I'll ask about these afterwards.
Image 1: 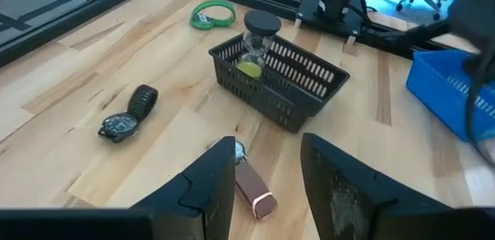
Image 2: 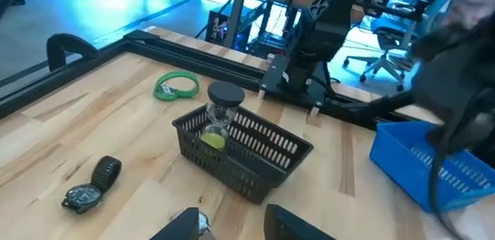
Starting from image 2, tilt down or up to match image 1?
down
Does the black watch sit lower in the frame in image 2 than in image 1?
yes
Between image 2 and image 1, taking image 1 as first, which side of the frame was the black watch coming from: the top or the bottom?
the top
